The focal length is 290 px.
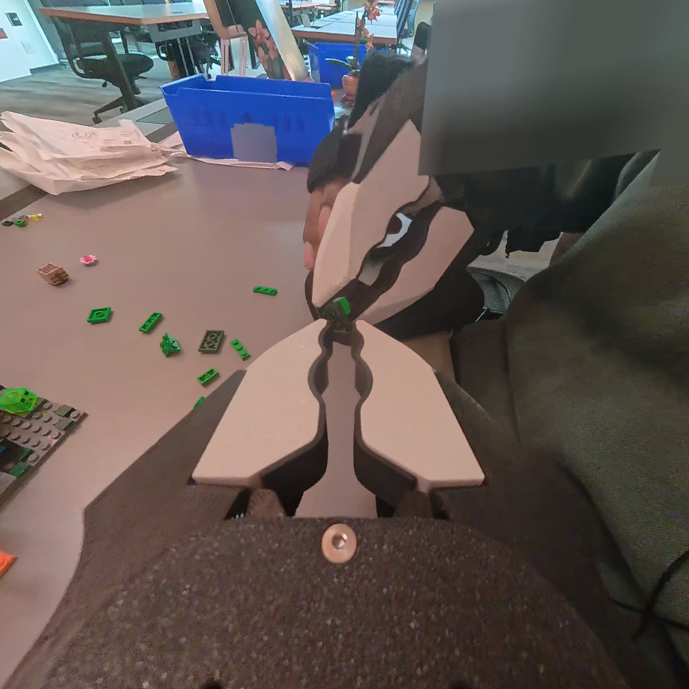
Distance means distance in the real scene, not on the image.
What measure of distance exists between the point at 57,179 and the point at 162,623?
56.7cm

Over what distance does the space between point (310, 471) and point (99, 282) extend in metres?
0.36

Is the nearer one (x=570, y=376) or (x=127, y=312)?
(x=570, y=376)

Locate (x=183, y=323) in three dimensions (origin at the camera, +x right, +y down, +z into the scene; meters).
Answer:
(-0.155, -0.020, 0.278)

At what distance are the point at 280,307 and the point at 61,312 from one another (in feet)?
0.68

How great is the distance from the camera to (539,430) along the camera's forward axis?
0.546ft

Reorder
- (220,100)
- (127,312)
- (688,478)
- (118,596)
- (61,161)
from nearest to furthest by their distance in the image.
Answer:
(118,596) < (688,478) < (127,312) < (61,161) < (220,100)

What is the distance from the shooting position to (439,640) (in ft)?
0.13

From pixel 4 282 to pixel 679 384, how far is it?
1.797ft

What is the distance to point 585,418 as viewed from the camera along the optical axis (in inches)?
6.07

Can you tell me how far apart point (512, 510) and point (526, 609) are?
0.72 inches

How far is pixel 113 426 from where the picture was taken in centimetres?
21.1

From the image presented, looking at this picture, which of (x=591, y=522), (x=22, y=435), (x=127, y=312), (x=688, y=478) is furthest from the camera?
(x=127, y=312)

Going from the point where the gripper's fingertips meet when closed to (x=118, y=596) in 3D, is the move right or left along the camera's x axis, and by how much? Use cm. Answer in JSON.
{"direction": "left", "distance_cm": 3.2}

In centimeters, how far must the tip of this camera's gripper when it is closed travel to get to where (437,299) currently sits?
17.6

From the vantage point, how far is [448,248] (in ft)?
0.51

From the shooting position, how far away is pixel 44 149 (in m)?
0.42

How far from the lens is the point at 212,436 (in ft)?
0.23

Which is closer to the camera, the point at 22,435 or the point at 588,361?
the point at 588,361

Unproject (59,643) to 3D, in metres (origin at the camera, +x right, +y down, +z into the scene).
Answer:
(-0.040, 0.042, 0.041)

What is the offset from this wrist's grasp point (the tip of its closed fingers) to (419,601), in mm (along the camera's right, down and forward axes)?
(12, 47, -101)

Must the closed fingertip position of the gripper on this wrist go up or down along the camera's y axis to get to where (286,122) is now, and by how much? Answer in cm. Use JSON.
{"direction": "up", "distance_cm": 38.6}

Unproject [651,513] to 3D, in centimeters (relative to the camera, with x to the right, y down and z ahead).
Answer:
(12.7, 7.0, 12.0)

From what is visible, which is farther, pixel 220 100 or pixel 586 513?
pixel 220 100

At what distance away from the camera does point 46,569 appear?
0.16 m

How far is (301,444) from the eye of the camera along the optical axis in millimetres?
70

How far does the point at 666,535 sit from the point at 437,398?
4.73 inches
